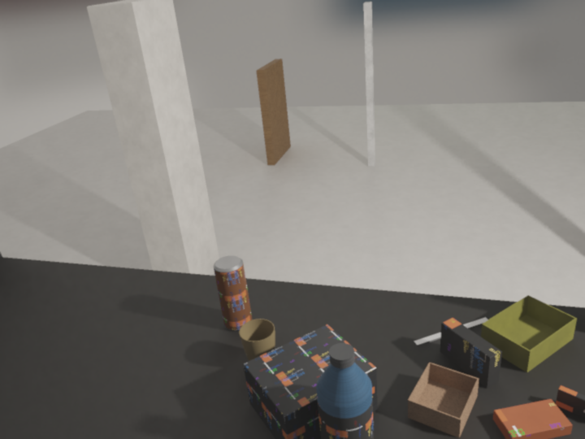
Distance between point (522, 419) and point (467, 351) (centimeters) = 12.2
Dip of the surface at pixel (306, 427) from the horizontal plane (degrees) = 90
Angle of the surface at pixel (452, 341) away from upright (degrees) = 0
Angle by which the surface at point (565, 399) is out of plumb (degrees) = 0
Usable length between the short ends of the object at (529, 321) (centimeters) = 11.9
